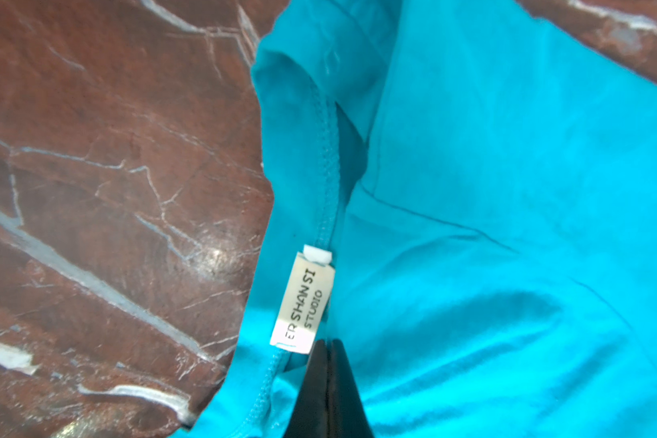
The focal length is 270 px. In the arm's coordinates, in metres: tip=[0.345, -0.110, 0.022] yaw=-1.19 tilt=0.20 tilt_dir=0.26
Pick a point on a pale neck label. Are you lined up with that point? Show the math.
Pale neck label: at (310, 284)
Spot straight below the gripper: (325, 334)
Offset right in the image ≈ -0.005 m
Offset up in the image ≈ 0.022 m
Image right, in the arm's axes = (cos(yaw), sin(yaw)) = (cos(-1.19), sin(-1.19)) = (0.372, -0.928)
Image up, in the arm's axes = (-sin(yaw), cos(yaw)) = (0.928, 0.372)
Move = offset right · image right + offset up · image up = -0.005 · (0.372, -0.928) + 0.022 · (0.928, 0.372) = (0.019, 0.013) m
Goal = tip + move = (0.345, -0.110) + (0.019, 0.013) = (0.364, -0.097) m
Distance to move = √(0.019² + 0.013²) = 0.023 m
Lined up (within 0.02 m)? 0.023 ≥ 0.02, so no
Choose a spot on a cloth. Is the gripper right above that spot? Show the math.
Cloth: at (496, 175)
Spot straight below the gripper: (325, 334)
Offset right in the image ≈ 0.057 m
Offset up in the image ≈ 0.058 m
Image right, in the arm's axes = (cos(yaw), sin(yaw)) = (cos(-1.19), sin(-1.19)) = (0.372, -0.928)
Image up, in the arm's axes = (-sin(yaw), cos(yaw)) = (0.928, 0.372)
Move = offset right · image right + offset up · image up = 0.057 · (0.372, -0.928) + 0.058 · (0.928, 0.372) = (0.075, -0.031) m
Goal = tip + move = (0.345, -0.110) + (0.075, -0.031) = (0.420, -0.141) m
Distance to move = √(0.075² + (-0.031)²) = 0.081 m
Lined up (within 0.02 m)? 0.081 ≥ 0.02, so no
